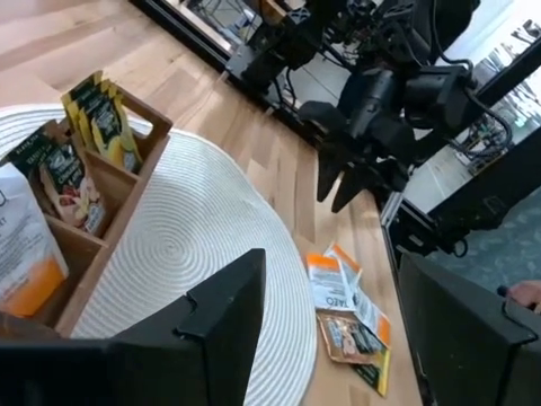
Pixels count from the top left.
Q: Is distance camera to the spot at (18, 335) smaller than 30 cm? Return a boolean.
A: True
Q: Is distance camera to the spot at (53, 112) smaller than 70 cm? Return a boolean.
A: True
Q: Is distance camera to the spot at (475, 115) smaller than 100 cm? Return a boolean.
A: True
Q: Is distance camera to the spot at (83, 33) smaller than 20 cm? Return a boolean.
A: False
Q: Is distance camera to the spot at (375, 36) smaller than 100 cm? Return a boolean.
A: True
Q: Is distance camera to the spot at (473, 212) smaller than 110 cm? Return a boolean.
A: True
